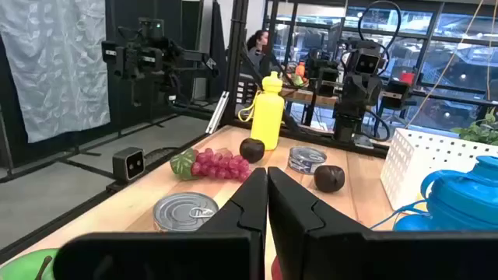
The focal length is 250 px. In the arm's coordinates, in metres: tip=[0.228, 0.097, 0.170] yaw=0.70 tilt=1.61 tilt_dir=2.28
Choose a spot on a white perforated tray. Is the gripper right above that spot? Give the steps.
White perforated tray: pixel (424, 152)
Where the gripper would land: below the picture
Gap right in the picture: about 0.287 m
Gap up in the picture: about 0.289 m
Picture right, in the arm's axes = (cos(yaw), sin(yaw)) = (cos(0.70), sin(0.70)) = (0.765, 0.644)
Picture up, in the arm's axes = (-sin(yaw), cos(yaw)) = (-0.644, 0.765)
Move = gap right * picture right + gap up * picture up = 0.287 * (0.765, 0.644) + 0.289 * (-0.644, 0.765) = (0.033, 0.406) m
Target = tip + move = (0.228, 0.097) + (0.033, 0.406) = (0.261, 0.503) m
Distance to move = sqrt(0.033^2 + 0.406^2) = 0.407 m
Lined up (within 0.02 m)? 0.407 >= 0.02, so no
